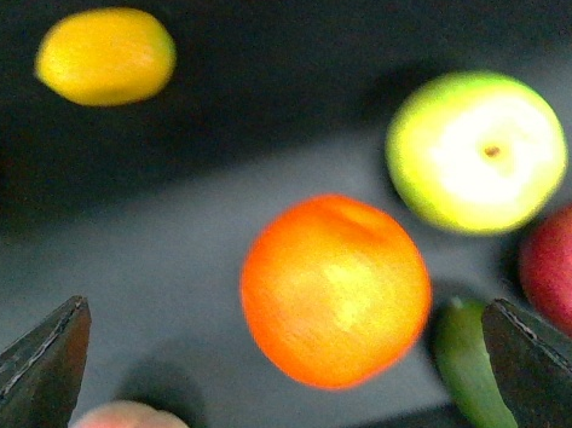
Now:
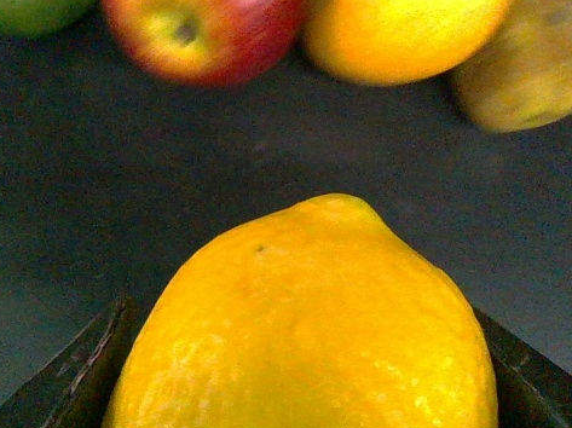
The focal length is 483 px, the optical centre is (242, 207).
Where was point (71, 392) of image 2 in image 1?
on the gripper
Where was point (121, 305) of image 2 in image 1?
on the gripper
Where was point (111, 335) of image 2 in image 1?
on the gripper
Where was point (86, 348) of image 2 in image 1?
on the gripper
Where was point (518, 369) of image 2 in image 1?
on the gripper
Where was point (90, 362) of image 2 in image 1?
on the gripper
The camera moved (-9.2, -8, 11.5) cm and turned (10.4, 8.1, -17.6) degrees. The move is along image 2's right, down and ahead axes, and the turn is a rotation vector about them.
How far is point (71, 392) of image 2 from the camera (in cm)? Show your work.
Match in image 1: it moves with the camera, so can't triangulate
Depth ≈ 7.0 cm
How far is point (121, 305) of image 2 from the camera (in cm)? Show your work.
Match in image 1: it moves with the camera, so can't triangulate
Depth ≈ 9.1 cm
